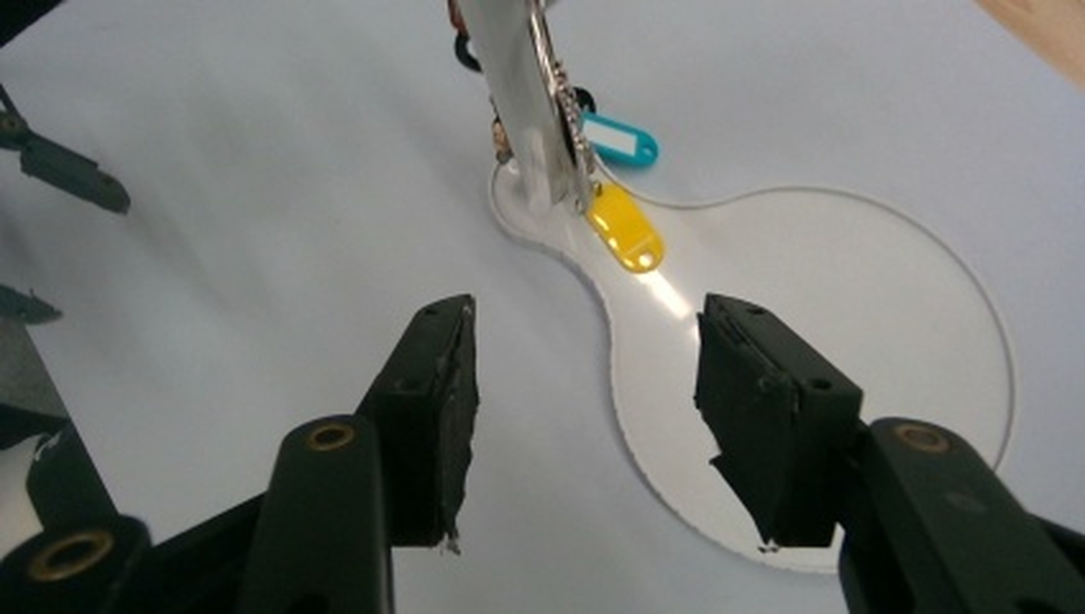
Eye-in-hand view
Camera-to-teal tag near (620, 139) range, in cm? About 27.9 centimeters.
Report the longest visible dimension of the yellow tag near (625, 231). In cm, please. About 4.7 centimeters.
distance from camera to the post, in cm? About 17.7 centimeters.
